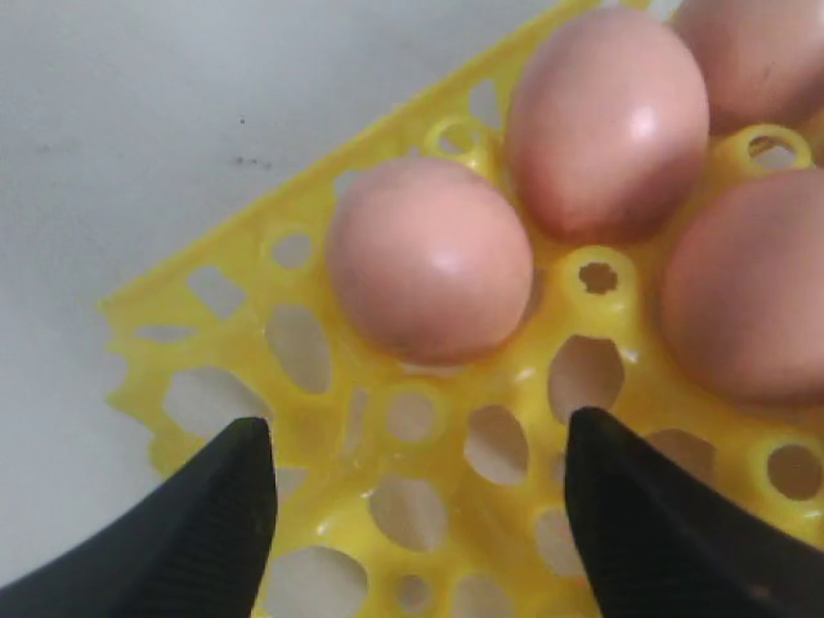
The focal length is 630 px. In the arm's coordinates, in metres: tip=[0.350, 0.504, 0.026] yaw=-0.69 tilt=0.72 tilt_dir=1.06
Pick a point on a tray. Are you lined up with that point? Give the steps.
Tray: pixel (386, 516)
Going straight down, the gripper lands at: (440, 476)
Offset right in the picture ≈ -0.013 m
Offset up in the picture ≈ -0.011 m
Picture right, in the arm's axes = (cos(yaw), sin(yaw)) = (cos(-0.69), sin(-0.69)) = (0.771, -0.637)
Picture up, in the arm's axes = (-sin(yaw), cos(yaw)) = (0.637, 0.771)
Move = offset right · picture right + offset up · picture up = -0.013 · (0.771, -0.637) + (-0.011) · (0.637, 0.771) = (-0.017, 0.000) m
Target = tip + move = (0.350, 0.504) + (-0.017, 0.000) = (0.333, 0.504) m
Length of the move = √((-0.017)² + 0.000²) = 0.017 m
Lined up (within 0.02 m)? 0.017 < 0.02, so yes
